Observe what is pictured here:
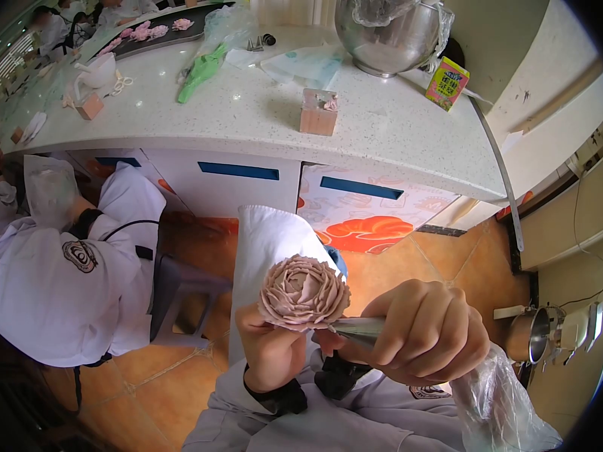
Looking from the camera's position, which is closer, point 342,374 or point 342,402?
point 342,374

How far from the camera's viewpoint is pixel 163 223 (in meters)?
0.963

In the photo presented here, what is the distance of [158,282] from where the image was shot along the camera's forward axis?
1.824 ft

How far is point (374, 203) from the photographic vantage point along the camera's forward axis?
2.097 feet

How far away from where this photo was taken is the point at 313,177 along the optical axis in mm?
569

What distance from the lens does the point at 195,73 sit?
338mm

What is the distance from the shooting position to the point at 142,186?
56.0 centimetres

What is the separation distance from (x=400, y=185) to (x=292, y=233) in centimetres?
30.6

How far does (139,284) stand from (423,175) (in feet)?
2.122

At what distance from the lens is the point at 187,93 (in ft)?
1.111

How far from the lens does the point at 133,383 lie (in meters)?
0.711

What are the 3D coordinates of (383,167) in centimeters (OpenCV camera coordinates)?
(12.8, -9.0, 33.8)

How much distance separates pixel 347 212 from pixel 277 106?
0.439 metres

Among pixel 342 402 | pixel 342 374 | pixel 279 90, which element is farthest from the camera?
pixel 279 90

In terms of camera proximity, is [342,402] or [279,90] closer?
[342,402]

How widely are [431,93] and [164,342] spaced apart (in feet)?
4.286

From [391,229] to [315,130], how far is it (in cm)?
58.7

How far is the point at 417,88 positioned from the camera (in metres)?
0.408

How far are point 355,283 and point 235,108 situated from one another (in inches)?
38.90

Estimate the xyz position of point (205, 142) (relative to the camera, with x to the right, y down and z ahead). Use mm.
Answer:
(-150, -133, 328)

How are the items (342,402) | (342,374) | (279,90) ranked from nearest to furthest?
(342,374)
(342,402)
(279,90)

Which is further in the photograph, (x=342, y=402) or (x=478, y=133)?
(x=478, y=133)

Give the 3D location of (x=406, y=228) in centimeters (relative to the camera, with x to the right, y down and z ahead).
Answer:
(37.4, 1.2, 77.1)
